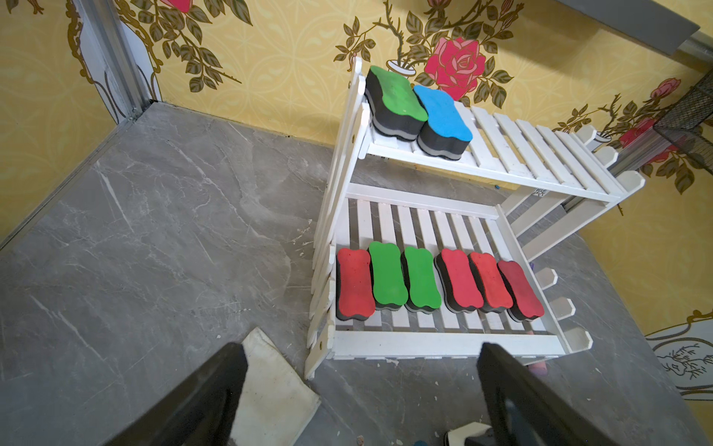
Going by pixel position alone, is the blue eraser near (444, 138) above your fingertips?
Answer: yes
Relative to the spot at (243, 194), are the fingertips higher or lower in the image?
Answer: lower
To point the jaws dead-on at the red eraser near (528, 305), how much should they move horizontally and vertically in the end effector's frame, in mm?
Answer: right: 208 millimeters, down: 140 millimeters
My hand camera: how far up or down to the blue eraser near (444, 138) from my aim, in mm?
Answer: up: 53 millimeters
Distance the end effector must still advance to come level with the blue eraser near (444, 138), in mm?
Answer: 126 millimeters
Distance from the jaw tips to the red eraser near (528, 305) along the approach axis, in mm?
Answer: 162 millimeters
